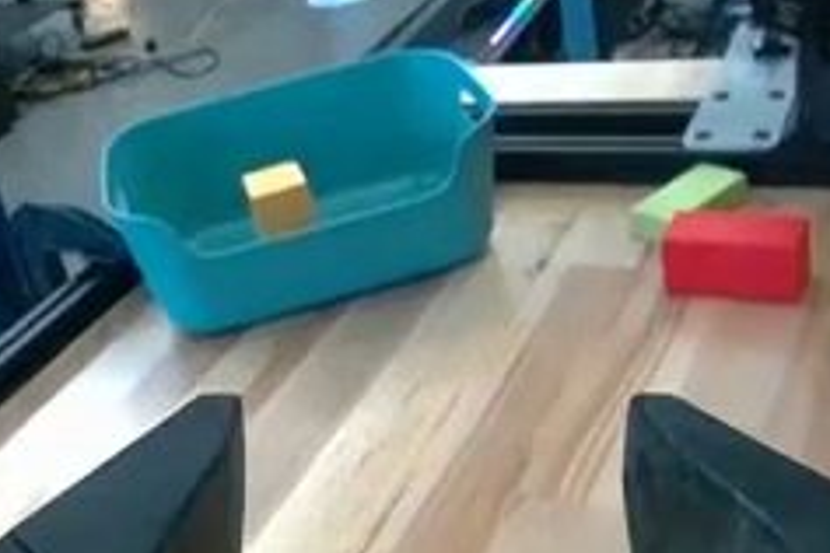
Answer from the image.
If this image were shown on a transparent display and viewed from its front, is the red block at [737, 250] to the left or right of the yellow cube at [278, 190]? right
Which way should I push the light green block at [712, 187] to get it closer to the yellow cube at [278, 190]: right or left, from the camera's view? left
